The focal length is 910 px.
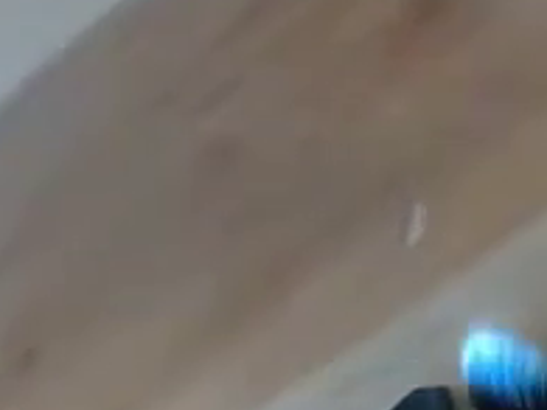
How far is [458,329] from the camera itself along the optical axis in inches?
3.67

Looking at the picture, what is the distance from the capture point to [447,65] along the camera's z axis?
87 mm

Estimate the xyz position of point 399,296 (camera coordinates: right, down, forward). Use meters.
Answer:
(0.013, 0.009, 0.093)

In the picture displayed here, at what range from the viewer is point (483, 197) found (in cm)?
8.9

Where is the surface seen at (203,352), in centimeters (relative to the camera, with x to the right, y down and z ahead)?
(-0.7, 1.5, 9.8)

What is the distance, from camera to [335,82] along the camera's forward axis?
89mm

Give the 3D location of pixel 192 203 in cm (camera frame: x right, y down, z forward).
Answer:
(-0.7, 0.0, 9.4)

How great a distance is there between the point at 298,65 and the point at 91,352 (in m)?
0.037

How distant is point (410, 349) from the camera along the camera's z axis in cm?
9.4

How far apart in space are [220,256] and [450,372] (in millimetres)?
27

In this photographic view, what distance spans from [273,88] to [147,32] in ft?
0.041

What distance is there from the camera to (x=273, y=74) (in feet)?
0.294

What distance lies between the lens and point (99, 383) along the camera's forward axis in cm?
10.0

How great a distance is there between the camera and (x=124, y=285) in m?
0.097

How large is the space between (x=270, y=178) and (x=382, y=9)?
0.064 feet

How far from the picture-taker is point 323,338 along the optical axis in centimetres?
9.5

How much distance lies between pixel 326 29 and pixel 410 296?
0.091 ft
